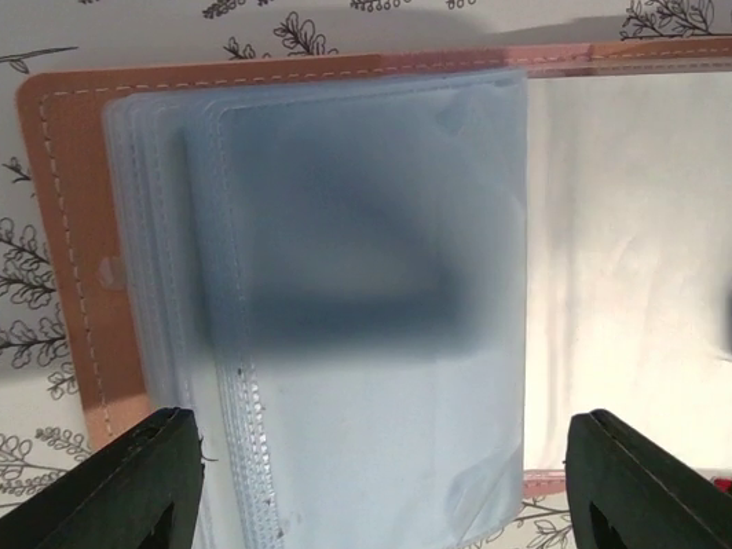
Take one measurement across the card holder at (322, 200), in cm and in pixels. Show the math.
Real size: about 7.1 cm
Opposite edges: (139, 334), (525, 308)
Size in pixels = sqrt((525 - 139)^2 + (334 - 308)^2) = 387 px
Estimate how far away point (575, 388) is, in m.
0.13
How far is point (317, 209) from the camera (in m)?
0.10
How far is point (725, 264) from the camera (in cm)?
12.3
